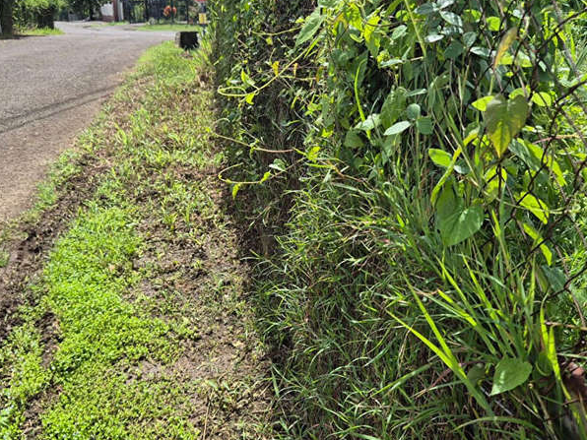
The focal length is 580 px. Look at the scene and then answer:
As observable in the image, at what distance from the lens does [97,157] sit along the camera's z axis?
5.00 m

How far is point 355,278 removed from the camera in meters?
2.04

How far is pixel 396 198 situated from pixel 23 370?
1.80 metres

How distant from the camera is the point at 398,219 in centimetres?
166

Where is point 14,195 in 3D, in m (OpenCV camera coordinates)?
(-2.09, -0.18, 4.22)

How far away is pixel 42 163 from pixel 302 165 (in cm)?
309

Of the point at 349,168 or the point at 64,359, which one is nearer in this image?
the point at 349,168

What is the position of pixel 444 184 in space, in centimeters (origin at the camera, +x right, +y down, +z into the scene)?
(38, -9, 148)

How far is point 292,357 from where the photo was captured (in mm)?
2434

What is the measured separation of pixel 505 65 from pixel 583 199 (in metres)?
0.39

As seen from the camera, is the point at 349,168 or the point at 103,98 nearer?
the point at 349,168

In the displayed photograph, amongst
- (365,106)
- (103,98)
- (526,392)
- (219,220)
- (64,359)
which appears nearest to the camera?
(526,392)

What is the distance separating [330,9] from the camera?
2.02m

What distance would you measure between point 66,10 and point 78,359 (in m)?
54.0

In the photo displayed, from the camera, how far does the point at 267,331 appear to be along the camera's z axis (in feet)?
9.03

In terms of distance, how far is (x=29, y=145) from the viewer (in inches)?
214

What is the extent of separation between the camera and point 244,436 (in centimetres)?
228

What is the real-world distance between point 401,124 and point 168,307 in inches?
72.3

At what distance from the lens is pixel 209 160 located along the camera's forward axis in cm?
465

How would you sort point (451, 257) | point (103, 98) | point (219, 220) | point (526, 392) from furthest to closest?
1. point (103, 98)
2. point (219, 220)
3. point (451, 257)
4. point (526, 392)

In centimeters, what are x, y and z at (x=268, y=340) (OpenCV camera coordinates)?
(-12, 57, 274)

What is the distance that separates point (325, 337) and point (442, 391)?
69 cm

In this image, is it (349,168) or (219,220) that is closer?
(349,168)
